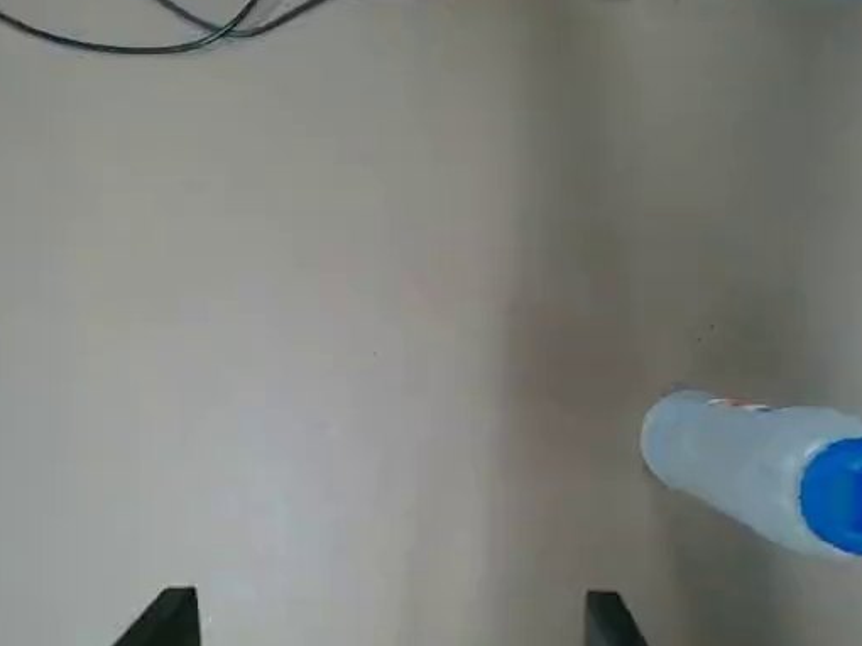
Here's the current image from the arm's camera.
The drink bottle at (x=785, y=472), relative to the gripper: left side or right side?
right
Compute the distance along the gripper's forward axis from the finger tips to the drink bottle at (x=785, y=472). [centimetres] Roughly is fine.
22
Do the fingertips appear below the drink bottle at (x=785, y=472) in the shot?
yes
